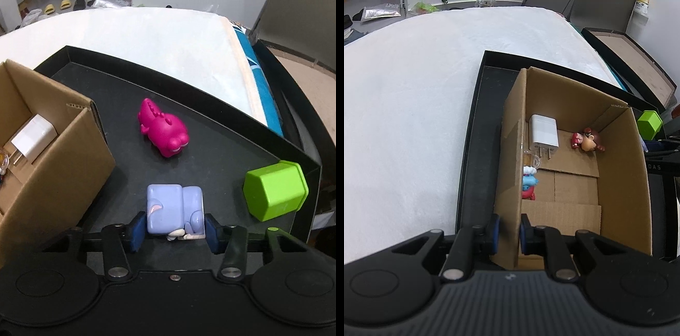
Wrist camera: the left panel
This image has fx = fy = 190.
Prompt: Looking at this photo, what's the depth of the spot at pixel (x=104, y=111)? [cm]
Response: around 22.2 centimetres

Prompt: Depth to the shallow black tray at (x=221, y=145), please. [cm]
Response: around 21.6 centimetres

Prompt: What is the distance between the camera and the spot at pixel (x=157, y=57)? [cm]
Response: around 27.2 centimetres

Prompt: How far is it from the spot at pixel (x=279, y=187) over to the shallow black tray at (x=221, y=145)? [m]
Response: around 0.086 metres

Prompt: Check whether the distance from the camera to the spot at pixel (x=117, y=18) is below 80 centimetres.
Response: yes

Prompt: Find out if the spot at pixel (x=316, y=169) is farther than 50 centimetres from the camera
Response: no

